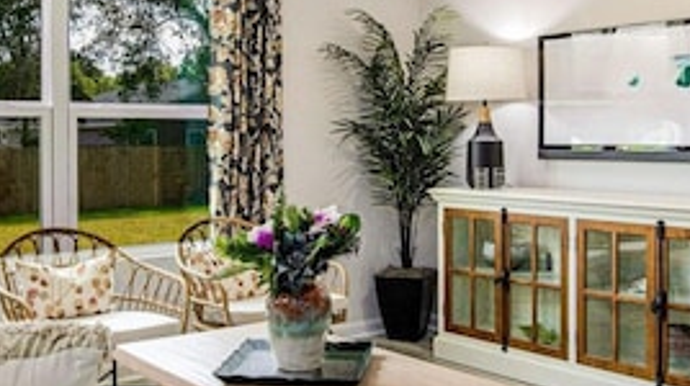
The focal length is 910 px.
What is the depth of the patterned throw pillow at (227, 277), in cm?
440.6
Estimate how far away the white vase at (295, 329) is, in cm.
274.6
